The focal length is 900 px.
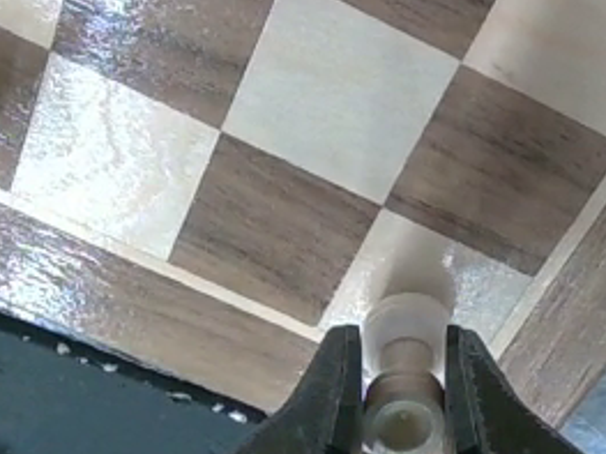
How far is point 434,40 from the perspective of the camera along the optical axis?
0.466ft

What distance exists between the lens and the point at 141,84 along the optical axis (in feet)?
0.51

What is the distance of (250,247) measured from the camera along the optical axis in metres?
0.17

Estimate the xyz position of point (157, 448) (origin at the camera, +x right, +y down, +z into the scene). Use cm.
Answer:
(-3.6, 5.5, 22.9)

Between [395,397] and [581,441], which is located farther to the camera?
[581,441]

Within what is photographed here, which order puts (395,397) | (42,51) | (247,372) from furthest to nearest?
1. (247,372)
2. (42,51)
3. (395,397)

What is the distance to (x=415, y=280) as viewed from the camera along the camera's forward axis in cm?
16.5

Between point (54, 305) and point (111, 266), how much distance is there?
0.055ft

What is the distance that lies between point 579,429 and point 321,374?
10.9 centimetres

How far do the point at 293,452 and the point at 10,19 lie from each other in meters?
0.10

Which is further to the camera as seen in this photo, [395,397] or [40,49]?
[40,49]

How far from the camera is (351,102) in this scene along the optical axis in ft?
0.49

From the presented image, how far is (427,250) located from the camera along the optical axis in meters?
0.16

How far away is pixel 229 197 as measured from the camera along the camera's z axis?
0.535 ft

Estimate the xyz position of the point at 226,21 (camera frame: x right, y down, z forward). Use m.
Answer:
(-0.012, -0.033, 0.147)

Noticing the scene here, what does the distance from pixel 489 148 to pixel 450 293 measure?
3.0cm

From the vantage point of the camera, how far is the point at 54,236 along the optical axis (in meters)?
0.17

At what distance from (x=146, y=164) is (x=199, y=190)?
0.40 inches

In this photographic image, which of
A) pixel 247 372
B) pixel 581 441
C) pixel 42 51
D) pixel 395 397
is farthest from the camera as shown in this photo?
pixel 581 441

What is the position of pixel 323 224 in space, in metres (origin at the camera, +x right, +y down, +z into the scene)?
(0.004, 0.000, 0.162)

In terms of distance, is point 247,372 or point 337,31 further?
point 247,372

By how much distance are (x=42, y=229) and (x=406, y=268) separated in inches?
2.67

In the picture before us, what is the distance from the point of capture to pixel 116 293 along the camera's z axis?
0.18m
